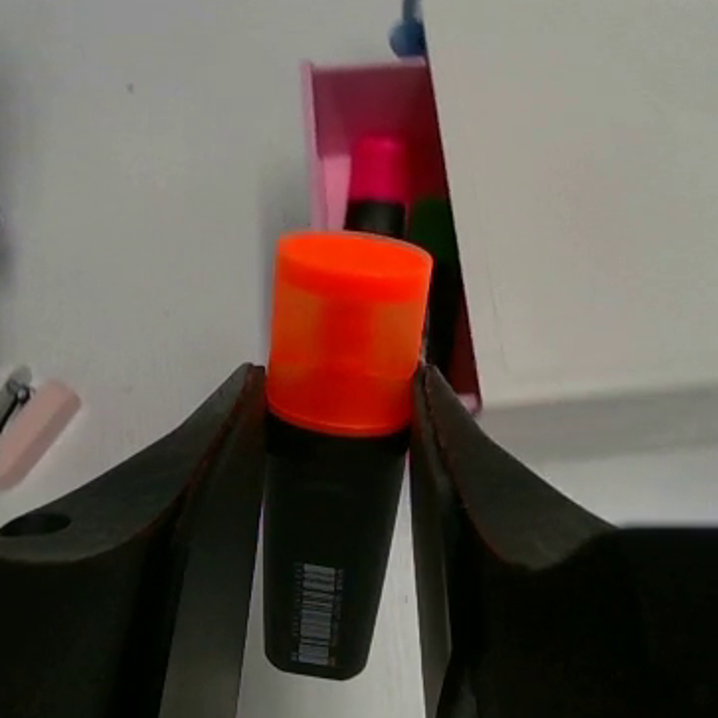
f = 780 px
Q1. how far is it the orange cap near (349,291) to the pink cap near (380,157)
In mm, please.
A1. 242

